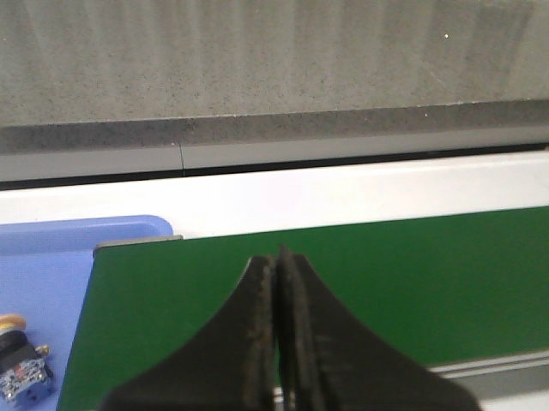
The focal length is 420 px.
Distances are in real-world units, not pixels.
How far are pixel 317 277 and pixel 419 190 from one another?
0.495 meters

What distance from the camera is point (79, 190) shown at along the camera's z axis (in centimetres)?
55.7

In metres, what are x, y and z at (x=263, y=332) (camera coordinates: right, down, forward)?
(-0.002, 0.026, 0.075)

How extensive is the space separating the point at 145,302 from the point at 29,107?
1.111 feet

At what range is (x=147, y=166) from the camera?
1.887 ft

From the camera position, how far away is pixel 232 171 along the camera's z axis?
599 millimetres

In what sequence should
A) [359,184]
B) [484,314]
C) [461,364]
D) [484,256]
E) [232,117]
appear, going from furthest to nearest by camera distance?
[359,184] → [232,117] → [484,256] → [484,314] → [461,364]

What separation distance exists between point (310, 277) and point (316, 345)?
2.9 centimetres

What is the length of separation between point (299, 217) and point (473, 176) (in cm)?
25.3

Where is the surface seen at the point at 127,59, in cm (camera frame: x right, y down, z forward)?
(-22.8, -19.6, 65.2)

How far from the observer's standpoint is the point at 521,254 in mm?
381

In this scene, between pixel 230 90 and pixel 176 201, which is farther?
pixel 230 90

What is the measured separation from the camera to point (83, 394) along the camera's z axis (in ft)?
0.939

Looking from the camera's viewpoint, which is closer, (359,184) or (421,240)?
(421,240)

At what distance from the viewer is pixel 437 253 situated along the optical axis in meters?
0.383

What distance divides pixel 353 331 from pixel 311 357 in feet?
0.033

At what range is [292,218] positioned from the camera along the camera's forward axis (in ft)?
1.698

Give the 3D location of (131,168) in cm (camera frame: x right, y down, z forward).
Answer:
(-19.5, -2.5, 57.4)

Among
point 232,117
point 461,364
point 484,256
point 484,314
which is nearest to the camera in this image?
point 461,364

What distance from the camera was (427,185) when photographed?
566mm

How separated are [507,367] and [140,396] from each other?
1.080 feet

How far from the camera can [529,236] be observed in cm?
39.7

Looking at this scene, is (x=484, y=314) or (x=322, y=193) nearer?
(x=484, y=314)
